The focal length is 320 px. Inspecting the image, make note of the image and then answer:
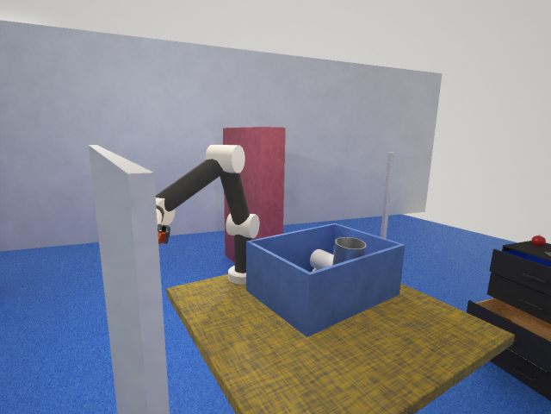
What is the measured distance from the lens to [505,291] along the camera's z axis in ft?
5.95

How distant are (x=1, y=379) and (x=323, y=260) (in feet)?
6.62

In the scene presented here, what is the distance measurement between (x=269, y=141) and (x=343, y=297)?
2.07 m

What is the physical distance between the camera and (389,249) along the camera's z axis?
3.117 ft

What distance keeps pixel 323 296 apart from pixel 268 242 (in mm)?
296

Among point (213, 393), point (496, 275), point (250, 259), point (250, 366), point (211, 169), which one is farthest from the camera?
point (496, 275)

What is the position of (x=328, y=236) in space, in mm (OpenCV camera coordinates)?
(202, 113, 1209)

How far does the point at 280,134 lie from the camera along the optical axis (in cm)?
279.3

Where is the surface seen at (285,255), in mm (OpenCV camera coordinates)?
(34, 168, 1098)

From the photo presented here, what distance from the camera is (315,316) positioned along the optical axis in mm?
808

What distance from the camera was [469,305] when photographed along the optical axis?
1.86 metres

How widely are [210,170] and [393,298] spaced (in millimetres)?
692

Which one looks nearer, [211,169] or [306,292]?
[306,292]

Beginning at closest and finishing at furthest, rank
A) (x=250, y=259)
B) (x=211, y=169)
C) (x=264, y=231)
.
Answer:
(x=211, y=169) → (x=250, y=259) → (x=264, y=231)

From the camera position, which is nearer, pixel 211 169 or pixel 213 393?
pixel 211 169

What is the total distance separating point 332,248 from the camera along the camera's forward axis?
48.66 inches

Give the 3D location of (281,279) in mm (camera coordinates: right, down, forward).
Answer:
(15, 197, 868)

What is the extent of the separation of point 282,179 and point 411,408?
2388mm

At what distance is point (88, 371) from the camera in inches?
73.61

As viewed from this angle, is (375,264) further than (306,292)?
Yes

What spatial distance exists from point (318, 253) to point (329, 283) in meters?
0.32

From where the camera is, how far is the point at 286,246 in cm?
109.2

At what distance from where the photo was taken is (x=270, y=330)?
0.83 m
